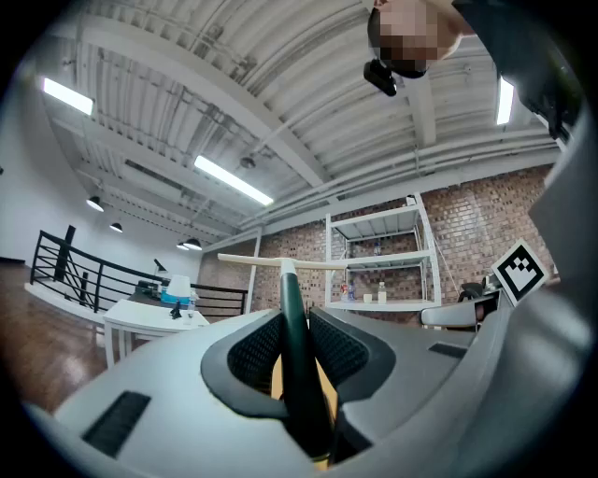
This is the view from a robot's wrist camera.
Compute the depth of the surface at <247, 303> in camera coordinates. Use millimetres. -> 3354 millimetres
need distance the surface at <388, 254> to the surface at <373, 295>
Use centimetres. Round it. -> 61 centimetres
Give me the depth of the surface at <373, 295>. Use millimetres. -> 1693 millimetres
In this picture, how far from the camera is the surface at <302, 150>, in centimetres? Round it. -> 186 centimetres
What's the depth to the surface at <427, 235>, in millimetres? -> 1008 millimetres
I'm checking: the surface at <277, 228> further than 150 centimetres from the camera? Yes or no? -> Yes
